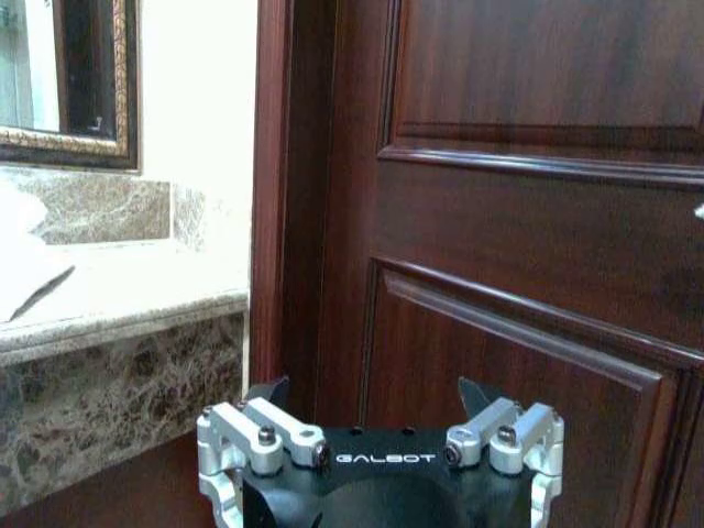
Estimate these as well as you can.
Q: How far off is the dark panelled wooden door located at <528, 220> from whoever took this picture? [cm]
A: 45.3 centimeters
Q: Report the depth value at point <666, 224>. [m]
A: 0.364 meters
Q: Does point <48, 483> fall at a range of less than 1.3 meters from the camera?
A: yes
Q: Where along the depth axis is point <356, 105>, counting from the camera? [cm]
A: 62.6 centimeters
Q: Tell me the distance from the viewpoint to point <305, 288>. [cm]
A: 68.7 centimeters
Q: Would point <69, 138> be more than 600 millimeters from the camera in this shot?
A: yes
